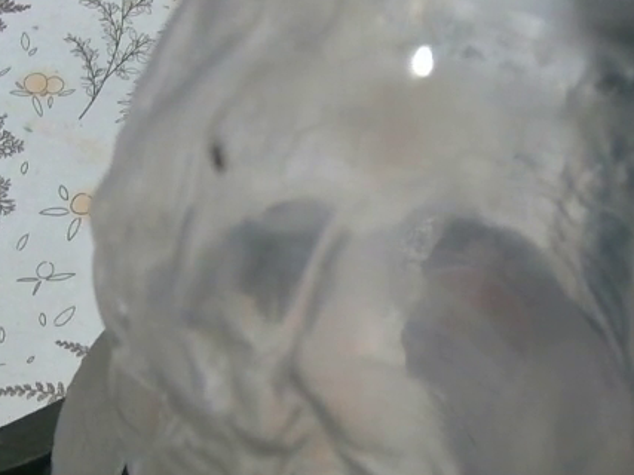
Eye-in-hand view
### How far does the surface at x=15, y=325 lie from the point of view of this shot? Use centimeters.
22.4 centimeters

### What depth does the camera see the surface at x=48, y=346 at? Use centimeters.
22.4 centimeters

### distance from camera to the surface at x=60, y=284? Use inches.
9.2 inches

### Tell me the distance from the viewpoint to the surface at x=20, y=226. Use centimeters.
23.8 centimeters

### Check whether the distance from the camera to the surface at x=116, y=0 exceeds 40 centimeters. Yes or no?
no

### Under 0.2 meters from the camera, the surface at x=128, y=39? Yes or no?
no

